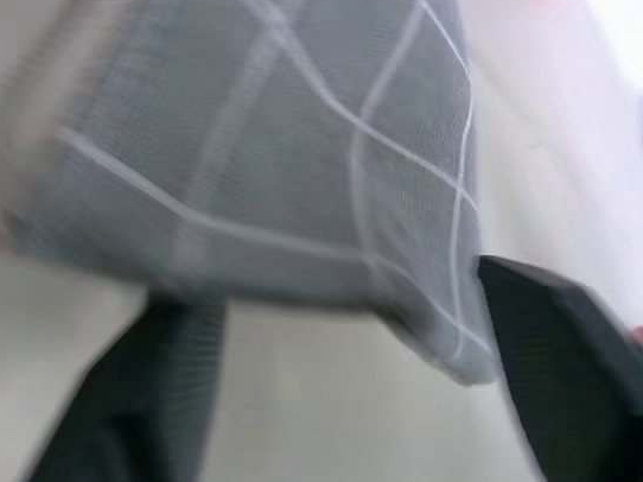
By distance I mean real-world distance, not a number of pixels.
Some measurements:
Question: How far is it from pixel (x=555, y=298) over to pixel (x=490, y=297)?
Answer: 23 millimeters

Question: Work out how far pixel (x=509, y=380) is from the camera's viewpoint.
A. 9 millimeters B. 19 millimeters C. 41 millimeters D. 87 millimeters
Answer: D

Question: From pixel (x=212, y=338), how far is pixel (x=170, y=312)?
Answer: 11 millimeters

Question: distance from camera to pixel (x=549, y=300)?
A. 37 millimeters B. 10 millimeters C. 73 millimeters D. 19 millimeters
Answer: C

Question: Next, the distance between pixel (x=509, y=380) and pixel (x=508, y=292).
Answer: 17 millimeters

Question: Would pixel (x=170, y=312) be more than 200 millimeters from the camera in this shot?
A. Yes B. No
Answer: B

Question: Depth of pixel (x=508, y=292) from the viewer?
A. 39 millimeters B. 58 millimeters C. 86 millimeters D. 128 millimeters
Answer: C

